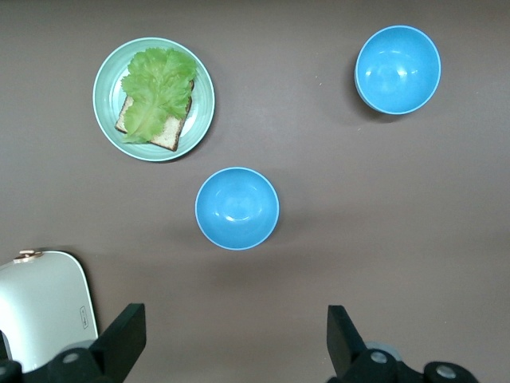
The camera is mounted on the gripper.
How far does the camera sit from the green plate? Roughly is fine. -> 51 centimetres
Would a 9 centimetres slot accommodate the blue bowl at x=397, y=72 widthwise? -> No
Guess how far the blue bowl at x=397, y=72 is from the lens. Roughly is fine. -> 52 centimetres
